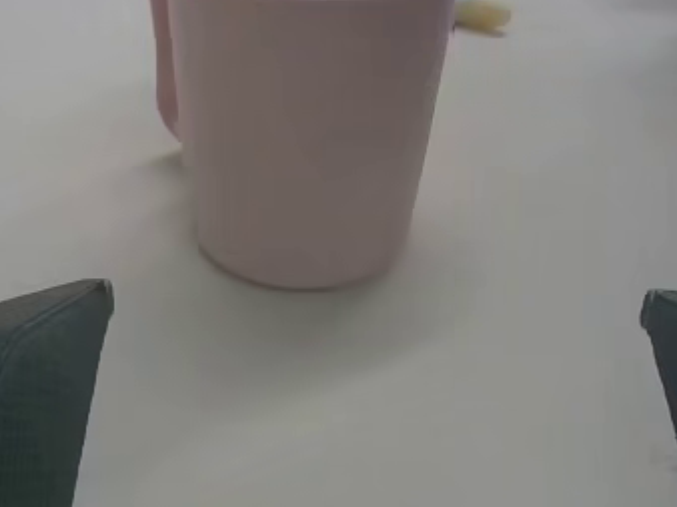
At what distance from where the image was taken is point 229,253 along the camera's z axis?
0.23m

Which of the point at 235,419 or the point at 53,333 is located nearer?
the point at 53,333

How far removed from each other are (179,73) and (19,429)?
0.16 metres

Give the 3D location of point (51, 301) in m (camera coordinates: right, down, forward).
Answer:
(-0.032, 0.005, 0.086)

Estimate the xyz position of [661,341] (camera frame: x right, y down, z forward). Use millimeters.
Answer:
(40, 11, 99)

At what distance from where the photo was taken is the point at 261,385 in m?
0.21

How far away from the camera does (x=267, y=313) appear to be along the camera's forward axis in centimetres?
22.8

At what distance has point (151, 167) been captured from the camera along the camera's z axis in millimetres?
281

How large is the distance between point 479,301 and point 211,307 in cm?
7.9

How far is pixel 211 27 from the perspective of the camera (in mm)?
190

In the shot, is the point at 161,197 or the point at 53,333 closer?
the point at 53,333

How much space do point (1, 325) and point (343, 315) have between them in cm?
15.6

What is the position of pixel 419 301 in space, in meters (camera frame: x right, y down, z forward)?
(0.024, 0.014, 0.234)

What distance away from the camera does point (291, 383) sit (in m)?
0.21

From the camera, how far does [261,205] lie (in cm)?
21.8

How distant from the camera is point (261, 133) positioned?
20.4 centimetres

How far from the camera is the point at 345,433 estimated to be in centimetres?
19.7

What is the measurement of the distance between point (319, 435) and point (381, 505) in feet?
0.08

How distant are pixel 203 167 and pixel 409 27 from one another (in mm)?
70

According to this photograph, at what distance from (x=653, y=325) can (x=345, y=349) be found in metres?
0.12
